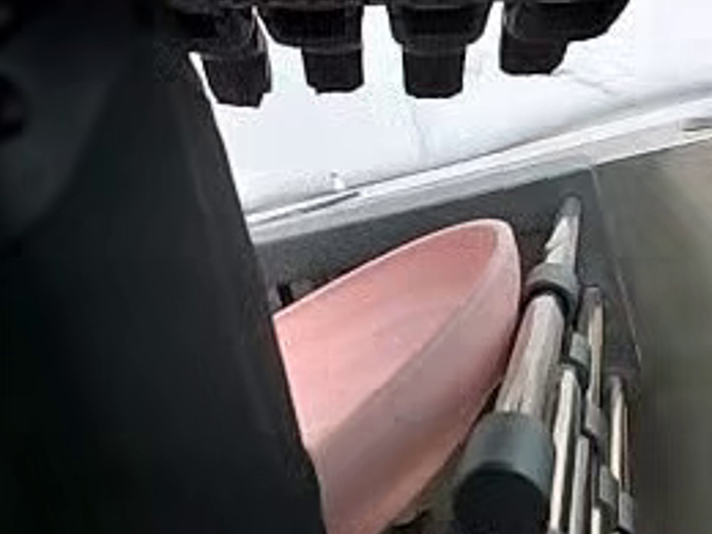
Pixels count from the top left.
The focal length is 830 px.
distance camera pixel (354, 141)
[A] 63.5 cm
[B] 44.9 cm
B
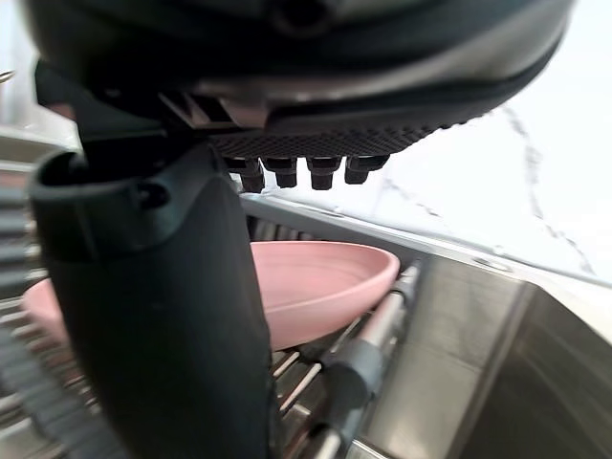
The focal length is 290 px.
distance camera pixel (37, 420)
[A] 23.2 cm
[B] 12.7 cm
B
